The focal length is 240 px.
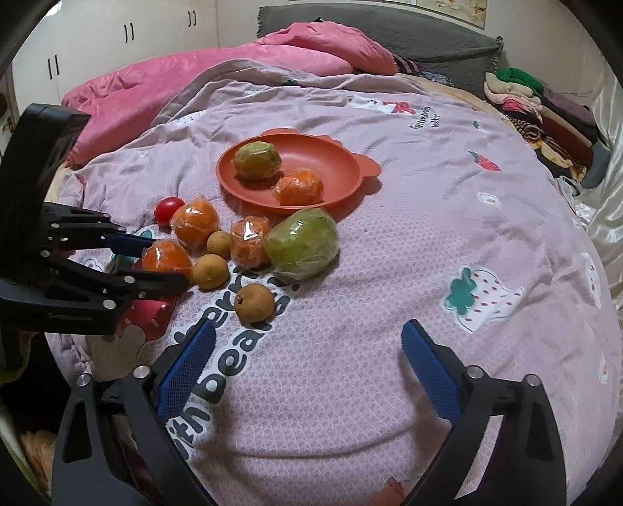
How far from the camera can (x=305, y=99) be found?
1.363 feet

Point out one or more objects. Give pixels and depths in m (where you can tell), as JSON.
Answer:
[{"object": "pink duvet", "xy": [224, 54]}, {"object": "soft pink patterned bedspread", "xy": [428, 233], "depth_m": 0.178}, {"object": "brown fruit", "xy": [255, 303], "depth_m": 0.140}]

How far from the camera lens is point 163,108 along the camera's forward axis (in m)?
0.346

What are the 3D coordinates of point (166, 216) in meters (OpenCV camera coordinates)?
(-0.131, -0.037, 0.190)

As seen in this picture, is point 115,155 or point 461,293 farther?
point 115,155

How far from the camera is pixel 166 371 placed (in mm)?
67

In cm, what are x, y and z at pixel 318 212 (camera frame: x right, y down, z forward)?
(0.7, -3.0, 16.2)

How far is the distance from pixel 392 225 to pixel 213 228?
0.145 metres

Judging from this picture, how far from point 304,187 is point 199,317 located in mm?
127

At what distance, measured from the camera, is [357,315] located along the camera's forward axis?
141 mm

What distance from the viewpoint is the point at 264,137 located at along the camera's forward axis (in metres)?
0.264

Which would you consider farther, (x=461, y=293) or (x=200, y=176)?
(x=200, y=176)

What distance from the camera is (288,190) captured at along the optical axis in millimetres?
188

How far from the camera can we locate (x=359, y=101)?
0.423 meters

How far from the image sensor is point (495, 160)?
0.300 metres

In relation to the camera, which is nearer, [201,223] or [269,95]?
[201,223]

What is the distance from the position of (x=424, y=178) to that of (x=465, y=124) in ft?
1.308

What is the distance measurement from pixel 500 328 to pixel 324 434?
5.10 inches
